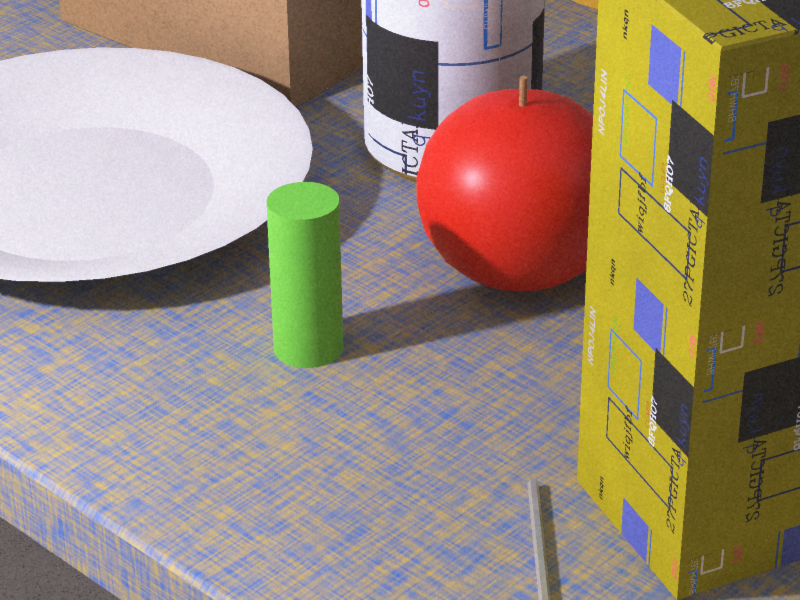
Along its longest axis, the cylinder at (305, 274) measures 6 cm.
Seen from the camera, the cylinder at (305, 274) lies at a depth of 70 cm.
